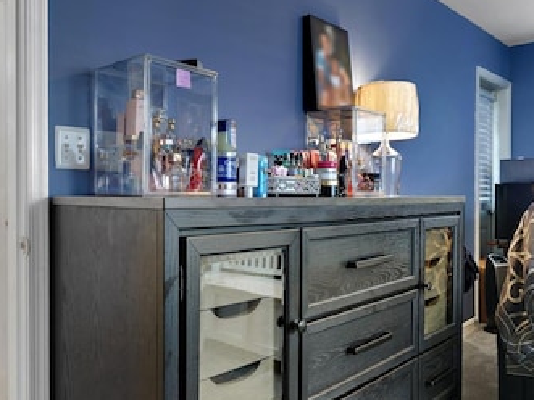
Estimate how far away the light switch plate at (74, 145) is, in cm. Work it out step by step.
Endpoints: (72, 126), (72, 170)
Actual size ≈ 13.1 cm
Size in the image = 170 − 126 = 44 px
Focal length ≈ 490 px
Distance = focal length × actual size / size in the image = 490 × 13.1 / 44 = 145.9 cm
